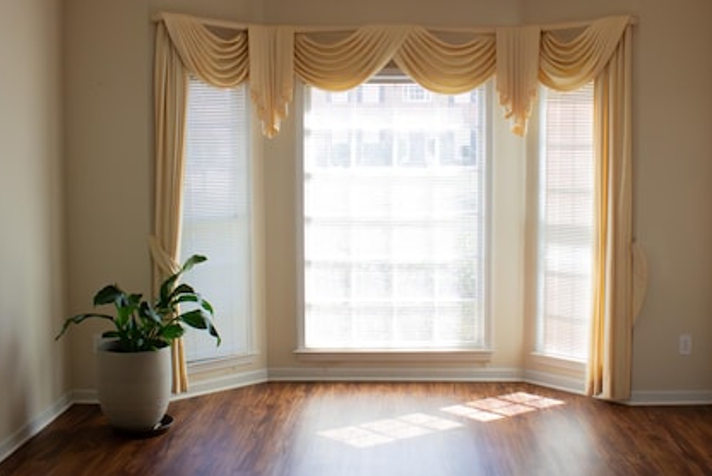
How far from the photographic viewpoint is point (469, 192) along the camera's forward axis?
5.22 meters

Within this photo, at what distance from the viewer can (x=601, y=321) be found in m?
4.78

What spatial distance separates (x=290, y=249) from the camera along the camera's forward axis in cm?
530

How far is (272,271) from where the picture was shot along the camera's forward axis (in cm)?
532

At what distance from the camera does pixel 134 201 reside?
483cm

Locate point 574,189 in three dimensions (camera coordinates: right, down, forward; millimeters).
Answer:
(1388, -310, 4941)

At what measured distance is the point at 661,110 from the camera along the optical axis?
182 inches

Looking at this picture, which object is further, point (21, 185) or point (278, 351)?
point (278, 351)

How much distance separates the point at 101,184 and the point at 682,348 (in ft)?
12.0

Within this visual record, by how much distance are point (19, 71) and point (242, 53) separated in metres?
1.29

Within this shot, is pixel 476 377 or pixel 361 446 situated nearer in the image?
pixel 361 446

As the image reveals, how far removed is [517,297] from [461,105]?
1327 millimetres

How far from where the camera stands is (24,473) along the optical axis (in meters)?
3.93

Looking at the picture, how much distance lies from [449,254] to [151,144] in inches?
79.1

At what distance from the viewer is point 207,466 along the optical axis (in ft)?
13.0

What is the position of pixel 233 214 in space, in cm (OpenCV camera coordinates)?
(-78, -15, 514)

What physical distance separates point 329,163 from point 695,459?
2824 millimetres

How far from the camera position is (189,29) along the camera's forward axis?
4770 mm

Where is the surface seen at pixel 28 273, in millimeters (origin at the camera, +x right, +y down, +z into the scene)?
(-1753, 186, 4407)

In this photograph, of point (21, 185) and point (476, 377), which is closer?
point (21, 185)

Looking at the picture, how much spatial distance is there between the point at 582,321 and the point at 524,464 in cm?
139
